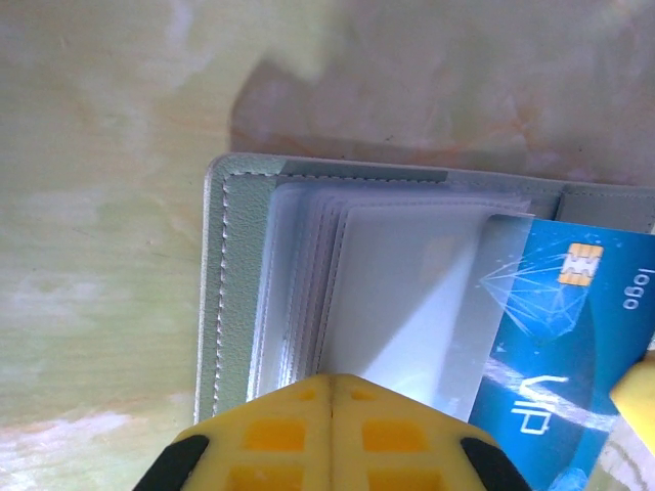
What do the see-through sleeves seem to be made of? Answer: Clear plastic
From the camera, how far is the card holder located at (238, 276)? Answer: Around 0.083 m.
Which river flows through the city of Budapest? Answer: The Danube
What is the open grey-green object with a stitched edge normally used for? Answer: It is normally used for storing and carrying cards.
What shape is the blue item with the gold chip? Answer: Rectangular with flat edges
